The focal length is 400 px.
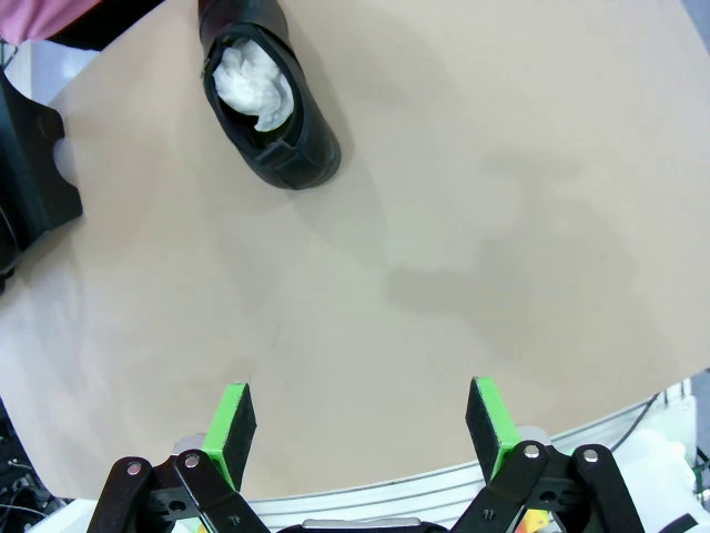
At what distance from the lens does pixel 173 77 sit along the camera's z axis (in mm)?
371

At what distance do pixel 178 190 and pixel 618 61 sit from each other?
45.2 cm

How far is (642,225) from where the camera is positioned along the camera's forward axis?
0.292 metres

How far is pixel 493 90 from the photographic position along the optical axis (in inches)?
12.10

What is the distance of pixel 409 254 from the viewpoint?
343mm

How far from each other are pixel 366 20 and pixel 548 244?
260 mm

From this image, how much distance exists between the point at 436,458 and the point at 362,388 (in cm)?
10.4

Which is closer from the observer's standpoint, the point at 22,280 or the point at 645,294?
the point at 645,294

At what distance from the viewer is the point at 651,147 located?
27.9 centimetres

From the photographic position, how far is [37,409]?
51.4 cm

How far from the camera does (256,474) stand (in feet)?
1.356

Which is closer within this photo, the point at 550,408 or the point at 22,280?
the point at 550,408

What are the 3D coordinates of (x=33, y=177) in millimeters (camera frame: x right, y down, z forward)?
(-375, -114, 353)

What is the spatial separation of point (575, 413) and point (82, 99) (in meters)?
0.676

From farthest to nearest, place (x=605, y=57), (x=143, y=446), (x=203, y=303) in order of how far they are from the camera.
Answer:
(x=143, y=446) > (x=203, y=303) > (x=605, y=57)

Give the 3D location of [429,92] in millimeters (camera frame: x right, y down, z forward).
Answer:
(65, -157, 320)

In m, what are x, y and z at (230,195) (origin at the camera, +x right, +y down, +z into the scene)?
(-0.121, -0.076, 0.374)

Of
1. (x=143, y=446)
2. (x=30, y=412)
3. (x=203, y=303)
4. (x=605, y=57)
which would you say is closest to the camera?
(x=605, y=57)

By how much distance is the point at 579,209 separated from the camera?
0.304 metres

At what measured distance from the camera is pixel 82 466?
19.75 inches

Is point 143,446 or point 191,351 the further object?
point 143,446

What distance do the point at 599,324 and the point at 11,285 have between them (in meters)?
0.801

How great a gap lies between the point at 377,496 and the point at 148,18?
71.7cm
